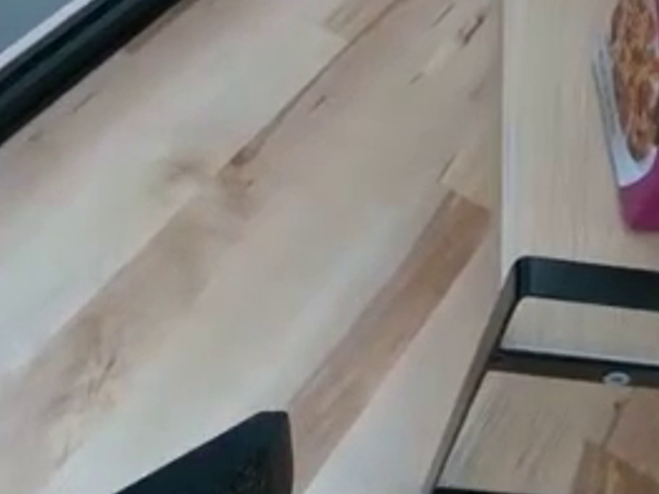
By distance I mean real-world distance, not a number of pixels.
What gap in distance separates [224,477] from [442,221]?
0.338 metres

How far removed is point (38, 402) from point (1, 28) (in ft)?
4.410

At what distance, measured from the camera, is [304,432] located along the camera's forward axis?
34.6 centimetres

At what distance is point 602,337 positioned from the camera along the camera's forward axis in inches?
8.41

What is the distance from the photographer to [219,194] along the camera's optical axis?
1.351 feet

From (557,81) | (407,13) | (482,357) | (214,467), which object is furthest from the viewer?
(407,13)

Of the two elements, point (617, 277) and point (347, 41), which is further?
point (347, 41)

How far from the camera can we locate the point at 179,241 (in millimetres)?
395

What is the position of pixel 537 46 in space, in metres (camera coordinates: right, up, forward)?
(0.071, 0.068, 0.276)

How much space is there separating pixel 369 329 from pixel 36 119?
20.0cm

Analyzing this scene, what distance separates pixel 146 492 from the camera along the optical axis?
0.263 ft

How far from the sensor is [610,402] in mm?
362

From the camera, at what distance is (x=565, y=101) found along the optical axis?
263 millimetres

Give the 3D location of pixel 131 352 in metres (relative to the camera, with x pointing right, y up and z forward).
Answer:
(-0.085, -0.046, 0.362)

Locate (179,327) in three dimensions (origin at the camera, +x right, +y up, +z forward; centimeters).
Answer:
(-6.6, -3.6, 37.0)

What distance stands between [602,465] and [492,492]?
54 millimetres

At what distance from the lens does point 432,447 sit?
346mm

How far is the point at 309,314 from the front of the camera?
37.8cm

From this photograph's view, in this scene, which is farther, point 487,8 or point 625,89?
point 487,8

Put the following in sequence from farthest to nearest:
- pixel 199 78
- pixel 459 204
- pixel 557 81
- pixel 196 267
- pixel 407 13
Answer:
1. pixel 407 13
2. pixel 199 78
3. pixel 459 204
4. pixel 196 267
5. pixel 557 81

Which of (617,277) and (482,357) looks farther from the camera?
(482,357)

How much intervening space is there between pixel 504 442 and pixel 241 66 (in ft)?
0.816

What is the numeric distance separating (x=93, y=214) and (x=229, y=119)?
0.287 ft
